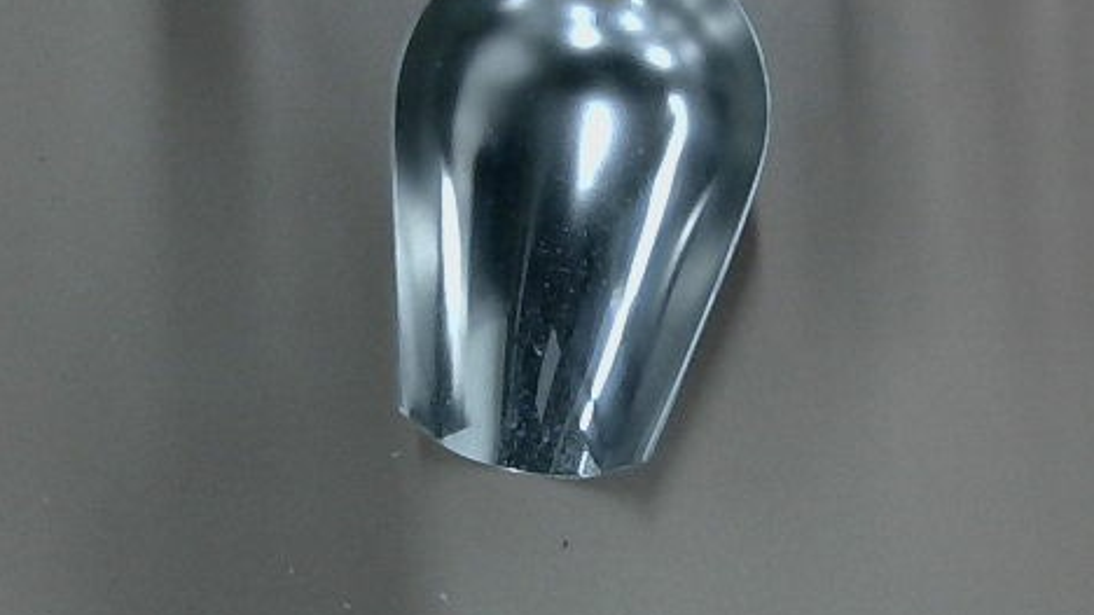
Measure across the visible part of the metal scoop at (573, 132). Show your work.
Real span ≈ 9.6 cm
Endpoints: (396, 132), (765, 132)
Span in pixels = 765 - 396 = 369 px
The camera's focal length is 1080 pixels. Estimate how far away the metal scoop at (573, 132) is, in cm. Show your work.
Distance = focal length × real span / span in pixels = 1080 × 9.6 / 369 = 28.1 cm
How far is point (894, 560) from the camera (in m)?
0.32
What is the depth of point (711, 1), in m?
0.27
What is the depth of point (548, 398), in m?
0.29
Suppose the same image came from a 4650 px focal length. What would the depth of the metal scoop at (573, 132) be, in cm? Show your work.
Distance = focal length × real span / span in pixels = 4650 × 9.6 / 369 = 121.0 cm
